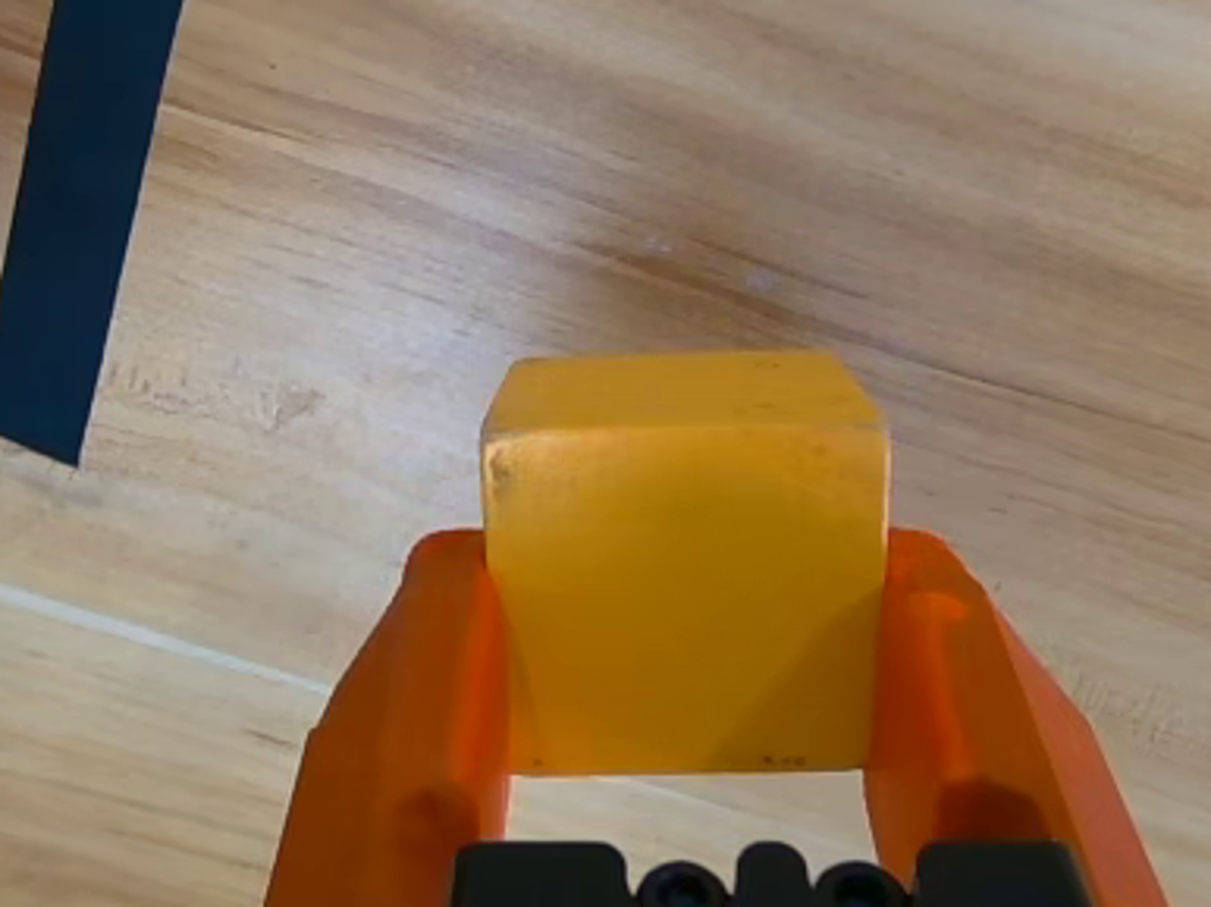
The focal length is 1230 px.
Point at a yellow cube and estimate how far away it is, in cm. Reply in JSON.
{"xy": [682, 503], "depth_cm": 12.5}
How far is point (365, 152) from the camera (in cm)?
20.6
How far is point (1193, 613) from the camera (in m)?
0.232
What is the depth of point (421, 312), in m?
0.214
